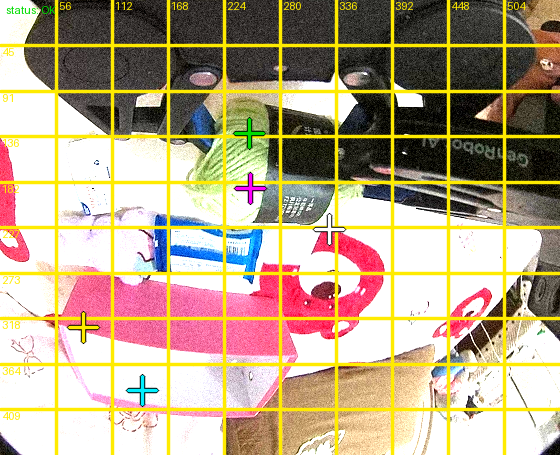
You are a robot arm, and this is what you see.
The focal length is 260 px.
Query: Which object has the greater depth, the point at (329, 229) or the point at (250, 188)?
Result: point at (329, 229)
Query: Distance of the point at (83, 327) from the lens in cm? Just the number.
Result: 19.2
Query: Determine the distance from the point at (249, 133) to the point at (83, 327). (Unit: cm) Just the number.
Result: 25.6
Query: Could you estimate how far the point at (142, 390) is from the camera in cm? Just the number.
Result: 30.9
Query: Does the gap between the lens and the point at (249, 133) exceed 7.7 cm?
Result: yes
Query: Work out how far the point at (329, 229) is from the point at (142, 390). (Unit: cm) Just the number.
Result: 39.6
